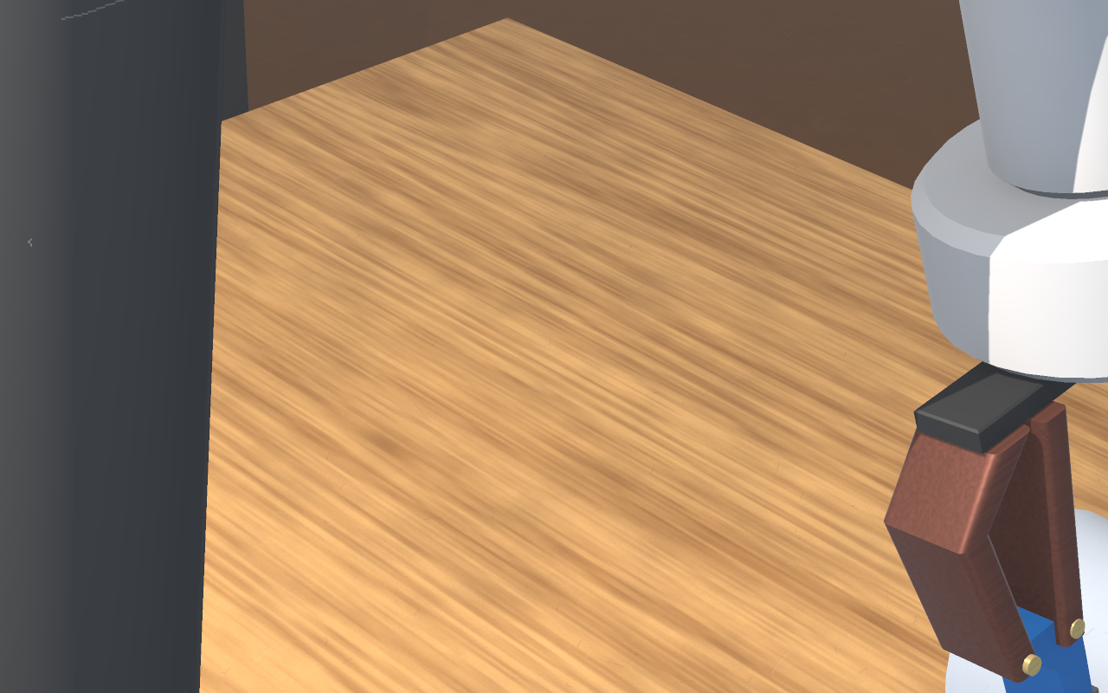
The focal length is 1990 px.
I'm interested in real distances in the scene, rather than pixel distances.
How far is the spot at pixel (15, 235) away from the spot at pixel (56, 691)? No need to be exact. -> About 9 centimetres
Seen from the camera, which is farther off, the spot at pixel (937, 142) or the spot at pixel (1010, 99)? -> The spot at pixel (937, 142)
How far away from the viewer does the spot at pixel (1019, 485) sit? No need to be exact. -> About 43 centimetres
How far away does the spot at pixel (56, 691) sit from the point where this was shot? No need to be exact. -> About 36 centimetres
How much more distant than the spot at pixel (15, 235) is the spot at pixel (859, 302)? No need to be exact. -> About 78 centimetres
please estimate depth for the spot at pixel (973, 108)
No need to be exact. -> About 329 centimetres
